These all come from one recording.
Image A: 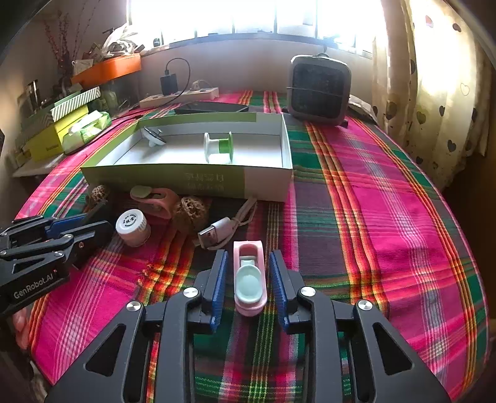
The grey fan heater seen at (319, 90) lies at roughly 272 millimetres from the camera.
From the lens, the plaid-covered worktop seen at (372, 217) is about 154 millimetres away.
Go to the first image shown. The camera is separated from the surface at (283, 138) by 219 millimetres.
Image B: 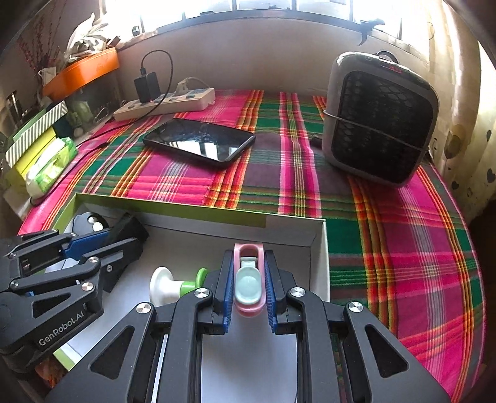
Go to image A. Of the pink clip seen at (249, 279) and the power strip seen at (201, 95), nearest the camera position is the pink clip.
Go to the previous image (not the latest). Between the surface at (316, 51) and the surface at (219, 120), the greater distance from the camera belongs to the surface at (316, 51).
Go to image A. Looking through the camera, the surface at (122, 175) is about 165 millimetres away.
